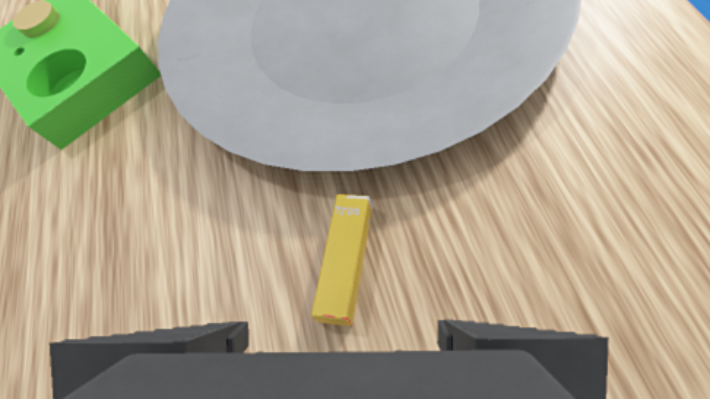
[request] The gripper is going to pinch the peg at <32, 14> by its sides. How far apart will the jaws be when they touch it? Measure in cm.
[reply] 2.7 centimeters
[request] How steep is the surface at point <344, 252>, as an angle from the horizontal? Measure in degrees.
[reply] 0°
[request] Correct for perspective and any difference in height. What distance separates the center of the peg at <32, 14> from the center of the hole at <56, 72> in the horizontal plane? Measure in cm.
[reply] 5.6 centimeters
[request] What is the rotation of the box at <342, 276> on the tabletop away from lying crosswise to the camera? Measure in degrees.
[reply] 80°
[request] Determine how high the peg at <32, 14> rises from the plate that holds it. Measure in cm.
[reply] 0.7 centimeters
